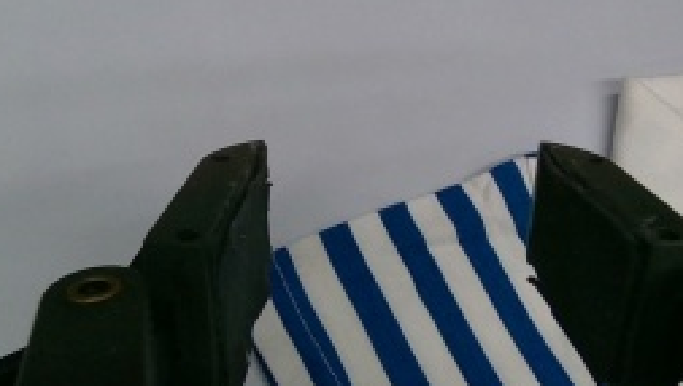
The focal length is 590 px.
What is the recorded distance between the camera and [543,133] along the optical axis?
0.650 ft

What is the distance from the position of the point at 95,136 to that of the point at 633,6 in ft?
0.686

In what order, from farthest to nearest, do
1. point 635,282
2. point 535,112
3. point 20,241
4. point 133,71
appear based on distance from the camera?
point 535,112 > point 133,71 > point 20,241 > point 635,282

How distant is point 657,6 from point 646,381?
0.209 meters

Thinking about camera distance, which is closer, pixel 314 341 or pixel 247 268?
pixel 247 268

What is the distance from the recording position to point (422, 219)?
0.175 meters

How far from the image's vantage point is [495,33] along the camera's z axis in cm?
21.2

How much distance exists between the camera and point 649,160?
0.192m

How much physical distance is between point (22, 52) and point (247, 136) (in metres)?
0.068

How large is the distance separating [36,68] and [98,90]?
1.8 cm

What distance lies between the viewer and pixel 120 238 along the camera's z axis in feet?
0.508

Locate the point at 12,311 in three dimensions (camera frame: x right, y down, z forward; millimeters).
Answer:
(-79, 28, 142)

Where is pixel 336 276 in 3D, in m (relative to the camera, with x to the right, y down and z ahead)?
(-0.001, 0.023, 0.162)

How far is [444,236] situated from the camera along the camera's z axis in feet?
0.572

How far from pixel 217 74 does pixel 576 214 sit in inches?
4.93

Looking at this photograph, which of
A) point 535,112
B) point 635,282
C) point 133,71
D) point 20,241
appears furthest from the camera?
point 535,112

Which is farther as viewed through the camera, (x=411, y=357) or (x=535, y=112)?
(x=535, y=112)

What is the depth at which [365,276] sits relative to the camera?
16.4 cm

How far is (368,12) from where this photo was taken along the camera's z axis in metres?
0.204

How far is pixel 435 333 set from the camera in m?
0.162

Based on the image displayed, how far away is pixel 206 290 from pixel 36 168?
0.106m

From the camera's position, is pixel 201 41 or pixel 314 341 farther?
pixel 201 41

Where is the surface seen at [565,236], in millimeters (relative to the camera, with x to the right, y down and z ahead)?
(36, 7, 92)
